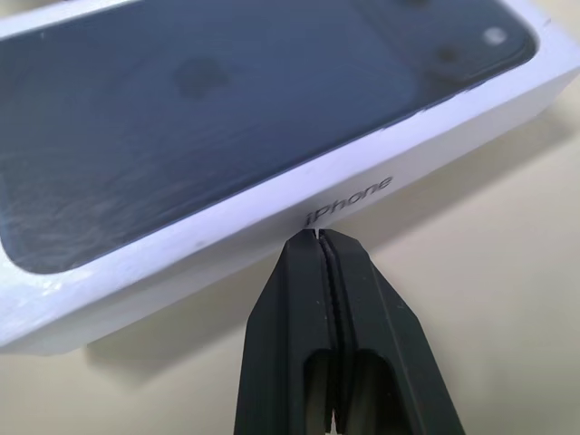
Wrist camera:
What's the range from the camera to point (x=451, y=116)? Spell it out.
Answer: nine centimetres
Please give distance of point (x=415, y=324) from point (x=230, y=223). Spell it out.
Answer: four centimetres
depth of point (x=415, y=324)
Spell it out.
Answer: six centimetres
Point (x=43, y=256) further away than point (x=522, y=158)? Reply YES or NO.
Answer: NO
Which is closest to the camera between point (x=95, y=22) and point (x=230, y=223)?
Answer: point (x=230, y=223)
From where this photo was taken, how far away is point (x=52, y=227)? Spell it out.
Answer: eight centimetres
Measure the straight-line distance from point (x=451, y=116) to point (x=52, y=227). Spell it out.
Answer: ten centimetres
